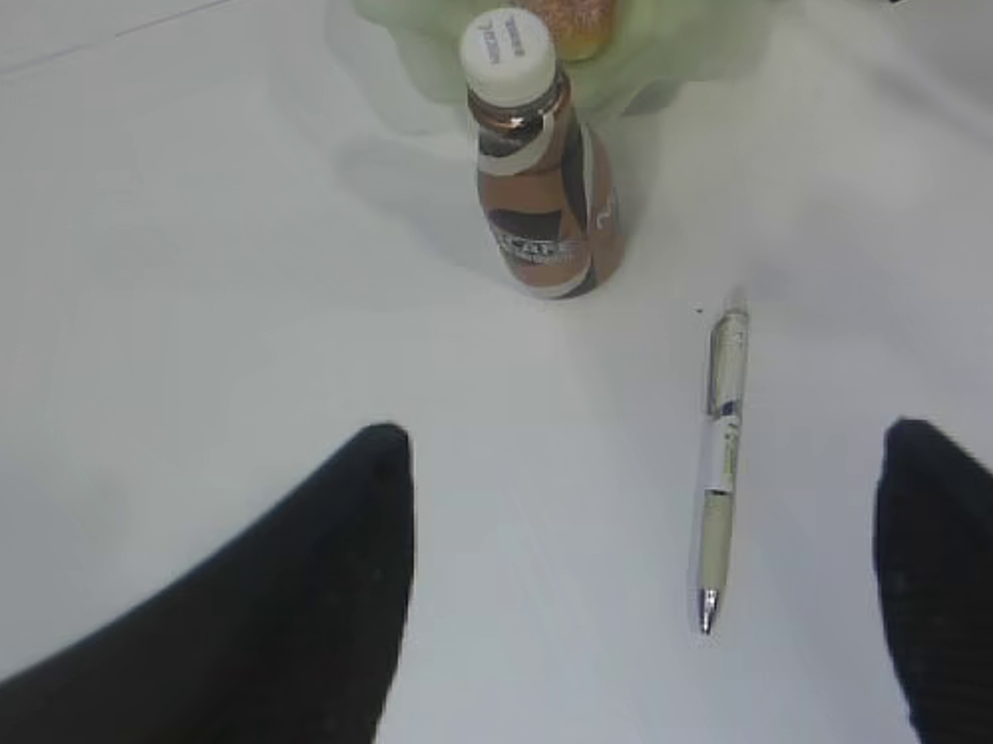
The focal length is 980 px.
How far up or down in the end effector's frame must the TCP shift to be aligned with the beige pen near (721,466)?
Move 16.8cm down.
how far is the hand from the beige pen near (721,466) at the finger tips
30.4cm, roughly.
